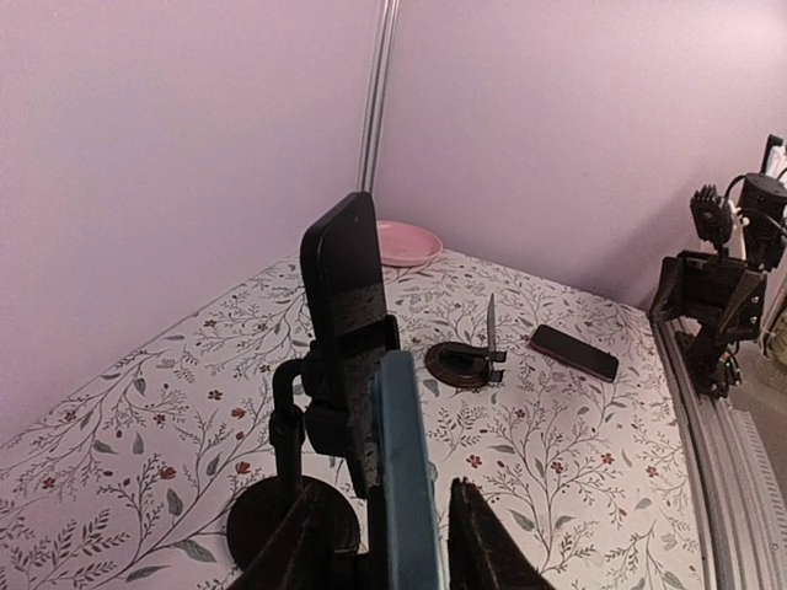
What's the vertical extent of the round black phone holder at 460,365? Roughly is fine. 31 millimeters.
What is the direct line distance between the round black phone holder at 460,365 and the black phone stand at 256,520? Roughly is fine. 322 millimeters.
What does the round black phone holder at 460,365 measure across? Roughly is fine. 84 millimeters.
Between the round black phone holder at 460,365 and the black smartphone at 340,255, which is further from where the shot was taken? The round black phone holder.
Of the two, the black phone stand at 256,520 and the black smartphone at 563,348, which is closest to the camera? The black phone stand.
